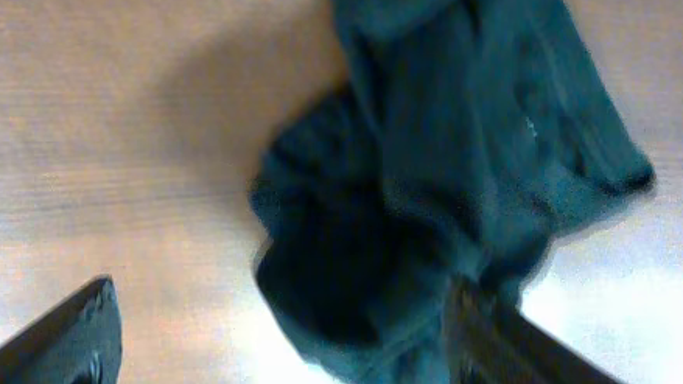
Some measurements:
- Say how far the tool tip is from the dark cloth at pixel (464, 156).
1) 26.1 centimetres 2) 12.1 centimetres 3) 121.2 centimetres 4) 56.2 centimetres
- 2
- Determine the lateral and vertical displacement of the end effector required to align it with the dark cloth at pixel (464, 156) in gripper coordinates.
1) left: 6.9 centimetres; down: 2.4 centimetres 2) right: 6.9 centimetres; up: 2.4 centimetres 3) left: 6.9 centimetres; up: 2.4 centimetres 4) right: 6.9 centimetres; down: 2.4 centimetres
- 4
